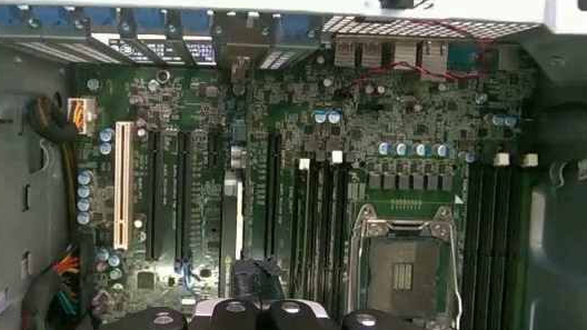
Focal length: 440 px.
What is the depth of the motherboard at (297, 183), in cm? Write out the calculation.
True size ≈ 27.1 cm
Edges: (79, 176), (468, 189)
Apparent size = sqrt((468 - 79)^2 + (189 - 176)^2) = 389 px
Distance from the camera = focal length * true size / apparent size = 440 * 27.1 / 389 = 30.7 cm
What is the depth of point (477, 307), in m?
0.311
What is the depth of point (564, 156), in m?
0.283
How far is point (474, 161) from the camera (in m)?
0.306
